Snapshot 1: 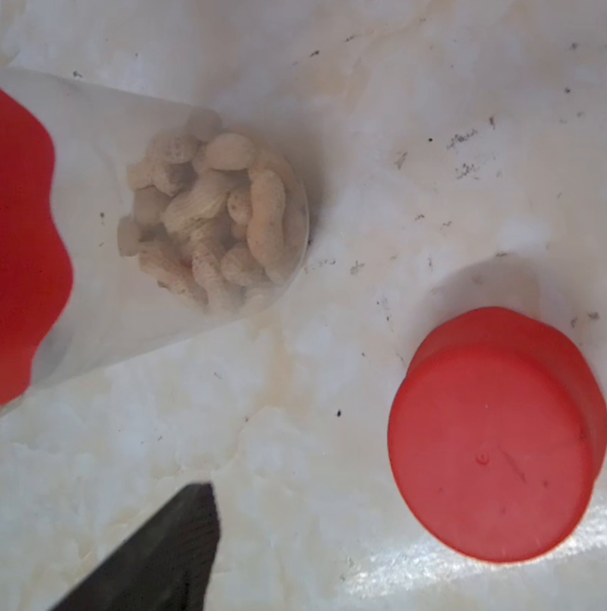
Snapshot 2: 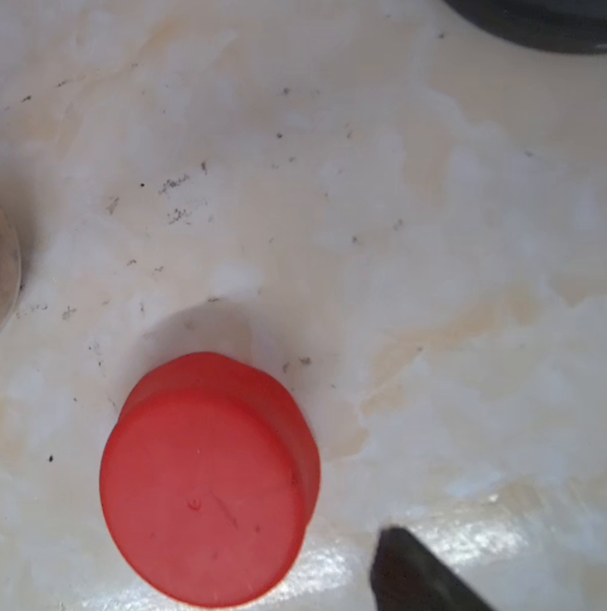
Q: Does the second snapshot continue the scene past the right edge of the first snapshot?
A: yes
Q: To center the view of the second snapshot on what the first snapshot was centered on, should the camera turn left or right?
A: left
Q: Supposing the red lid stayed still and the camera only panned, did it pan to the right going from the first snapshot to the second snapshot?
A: yes
